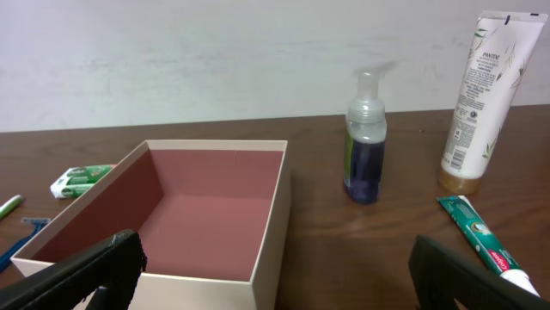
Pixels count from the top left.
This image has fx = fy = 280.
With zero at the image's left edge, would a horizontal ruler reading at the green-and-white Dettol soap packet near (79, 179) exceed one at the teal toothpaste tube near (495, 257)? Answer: no
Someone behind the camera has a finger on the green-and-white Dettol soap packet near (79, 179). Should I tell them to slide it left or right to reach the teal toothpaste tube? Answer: right
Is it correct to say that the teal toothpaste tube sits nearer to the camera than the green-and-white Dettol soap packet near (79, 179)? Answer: yes
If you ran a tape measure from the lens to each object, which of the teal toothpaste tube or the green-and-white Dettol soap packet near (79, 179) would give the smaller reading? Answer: the teal toothpaste tube
